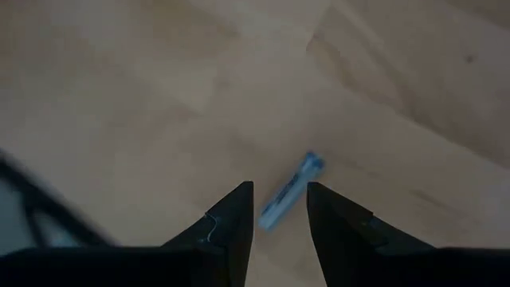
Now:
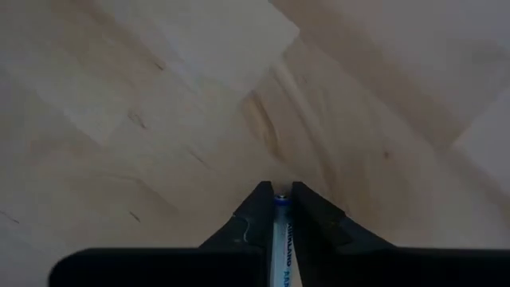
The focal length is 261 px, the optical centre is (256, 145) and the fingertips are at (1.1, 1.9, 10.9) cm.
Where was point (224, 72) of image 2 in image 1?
[287, 23]
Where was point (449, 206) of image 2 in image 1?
out of view
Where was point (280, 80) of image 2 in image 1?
[341, 17]
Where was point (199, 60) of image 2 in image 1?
[264, 18]
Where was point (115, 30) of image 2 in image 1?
[197, 13]
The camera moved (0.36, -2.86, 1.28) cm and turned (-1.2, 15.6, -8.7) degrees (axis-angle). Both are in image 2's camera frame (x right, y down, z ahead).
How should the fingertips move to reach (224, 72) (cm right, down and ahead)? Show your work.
Match in image 1: (287, 23)
Lens distortion: small
Without the rotation = (287, 23) rotated by (1.2, -15.6, 8.7) degrees = (234, 18)
Parallax in y = 18 - 72 = -54 px
Pixels from centre = 18 - 145 = -127 px
Depth = (focal length × move down - pixels from centre × move ahead) / parallax = (261 × (-2.86) - (-127) × 1.28) / (-54) = (-746.46 - (-162.56)) / (-54) = -583.9 / (-54) = 10.8 cm
Right of the camera = (x - centre x) × depth / focal length = (224 - 256) × 10.8 / 261 = -1.3 cm
Down from the camera = (y - centre y) × depth / focal length = (72 - 145) × 10.8 / 261 = -3.0 cm
Offset = (right, down, depth) - fingertips = (-1.3, -3.0, 10.8) - (1.1, 1.9, 10.9) = (-2.4, -4.9, -0.1) cm
Would the fingertips close on that exact spot? no
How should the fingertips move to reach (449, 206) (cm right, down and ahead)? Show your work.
Match in image 1: out of view, so can't triangulate
Depth ≈ 10.8 cm
Right of the camera = (x - centre x) × depth / focal length = (449 - 256) × 10.8 / 261 = 8.0 cm
Down from the camera = (y - centre y) × depth / focal length = (206 - 145) × 10.8 / 261 = 2.5 cm
Offset = (right, down, depth) - fingertips = (8.0, 2.5, 10.8) - (1.1, 1.9, 10.9) = (6.9, 0.6, -0.1) cm
Would the fingertips close on that exact spot? no
